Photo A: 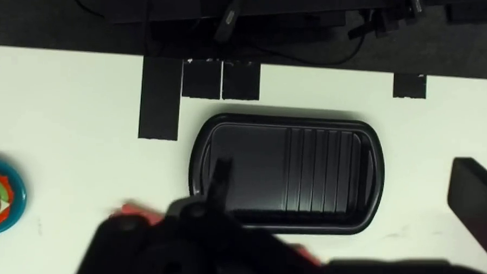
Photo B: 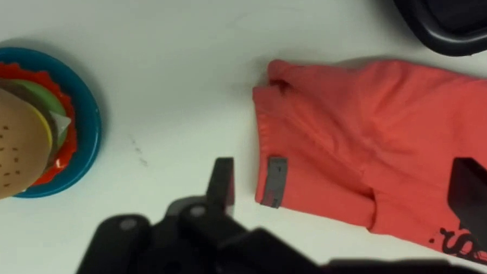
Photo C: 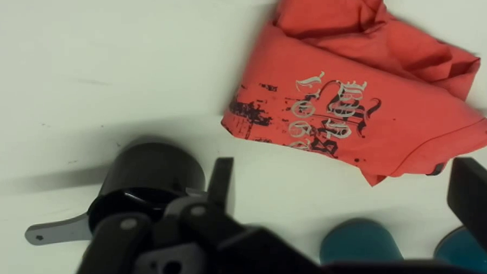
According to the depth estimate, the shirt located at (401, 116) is 40.5 centimetres from the camera.
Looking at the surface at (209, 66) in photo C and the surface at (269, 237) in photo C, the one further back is the surface at (209, 66) in photo C.
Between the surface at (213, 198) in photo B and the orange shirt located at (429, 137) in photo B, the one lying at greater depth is the orange shirt located at (429, 137) in photo B.
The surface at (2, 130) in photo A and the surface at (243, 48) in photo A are 88.2 centimetres apart.
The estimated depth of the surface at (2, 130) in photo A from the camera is 50.6 centimetres.
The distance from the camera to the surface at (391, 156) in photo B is 26.1 centimetres.
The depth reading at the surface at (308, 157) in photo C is 48.4 centimetres.
